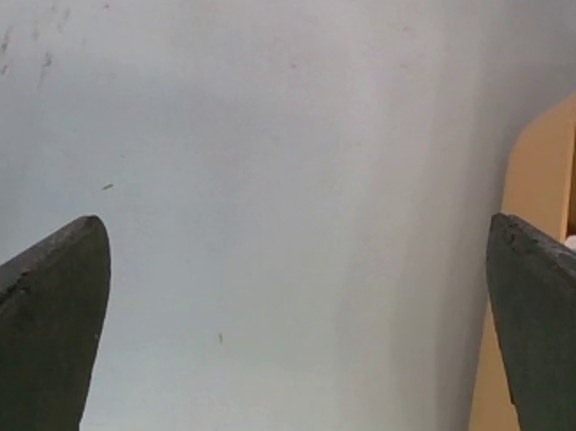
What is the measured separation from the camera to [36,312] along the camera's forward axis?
0.112 m

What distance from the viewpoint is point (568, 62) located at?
314mm

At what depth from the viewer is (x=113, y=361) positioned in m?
0.218

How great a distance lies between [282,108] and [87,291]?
13.6 centimetres

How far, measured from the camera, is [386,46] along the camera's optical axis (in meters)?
0.282

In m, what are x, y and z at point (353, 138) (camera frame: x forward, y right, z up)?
(0.266, 0.023, 0.028)

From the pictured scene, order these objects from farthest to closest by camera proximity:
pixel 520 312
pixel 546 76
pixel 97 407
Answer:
pixel 546 76
pixel 97 407
pixel 520 312

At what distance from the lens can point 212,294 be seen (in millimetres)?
233

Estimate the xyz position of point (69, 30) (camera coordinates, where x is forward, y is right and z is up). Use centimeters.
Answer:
(23.8, -7.0, 5.9)

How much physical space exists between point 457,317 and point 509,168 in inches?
2.37

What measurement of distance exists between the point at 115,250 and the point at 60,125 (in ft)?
0.137

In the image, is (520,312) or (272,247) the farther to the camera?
(272,247)

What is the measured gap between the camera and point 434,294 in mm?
261

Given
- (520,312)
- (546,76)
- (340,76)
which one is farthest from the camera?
(546,76)

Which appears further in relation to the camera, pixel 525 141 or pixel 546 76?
pixel 546 76

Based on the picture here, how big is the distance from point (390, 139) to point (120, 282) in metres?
0.108

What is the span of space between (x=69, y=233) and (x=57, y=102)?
108mm

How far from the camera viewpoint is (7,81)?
0.745ft

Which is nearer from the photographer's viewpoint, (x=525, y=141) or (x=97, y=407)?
(x=97, y=407)

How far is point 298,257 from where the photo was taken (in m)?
0.247

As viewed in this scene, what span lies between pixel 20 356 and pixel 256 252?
5.44 inches

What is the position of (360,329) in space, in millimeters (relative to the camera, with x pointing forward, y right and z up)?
(248, 23, -36)

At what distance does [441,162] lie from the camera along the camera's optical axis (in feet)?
0.908
